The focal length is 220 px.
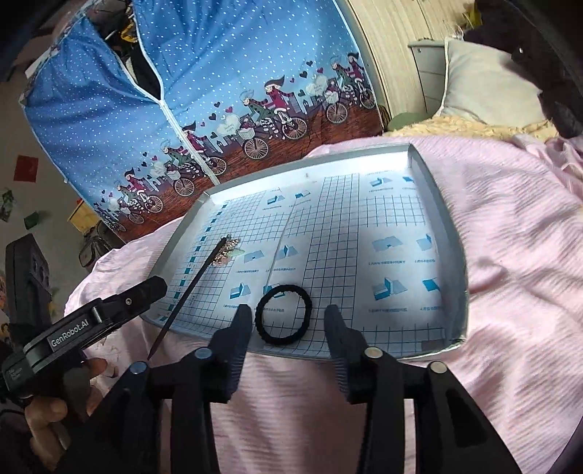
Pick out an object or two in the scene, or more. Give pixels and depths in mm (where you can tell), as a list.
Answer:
- grey pillow [485,88]
- black hair tie [259,321]
- tray [452,255]: 132 mm
- stick [193,284]: 264 mm

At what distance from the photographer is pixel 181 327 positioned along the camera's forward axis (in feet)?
0.757

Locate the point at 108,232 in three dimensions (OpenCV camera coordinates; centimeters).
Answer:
(-110.9, -13.6, 105.0)

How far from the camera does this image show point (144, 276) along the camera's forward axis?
0.337 metres

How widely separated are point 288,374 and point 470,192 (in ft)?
0.817

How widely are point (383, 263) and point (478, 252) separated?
0.086m

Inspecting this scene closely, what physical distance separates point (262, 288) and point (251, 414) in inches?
4.76

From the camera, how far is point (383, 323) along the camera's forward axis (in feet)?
0.490

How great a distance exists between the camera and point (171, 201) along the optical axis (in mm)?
933

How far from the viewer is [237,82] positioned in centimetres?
60.6

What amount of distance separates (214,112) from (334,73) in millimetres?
476

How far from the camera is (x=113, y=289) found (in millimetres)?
362

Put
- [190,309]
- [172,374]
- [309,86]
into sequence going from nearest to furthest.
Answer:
1. [172,374]
2. [190,309]
3. [309,86]

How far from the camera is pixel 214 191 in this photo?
373mm

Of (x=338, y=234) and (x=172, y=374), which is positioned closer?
(x=172, y=374)

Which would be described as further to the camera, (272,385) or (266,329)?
(266,329)

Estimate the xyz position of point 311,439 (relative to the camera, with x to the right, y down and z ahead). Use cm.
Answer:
(1.6, 13.0, 11.7)

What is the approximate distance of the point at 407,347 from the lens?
5.09 inches
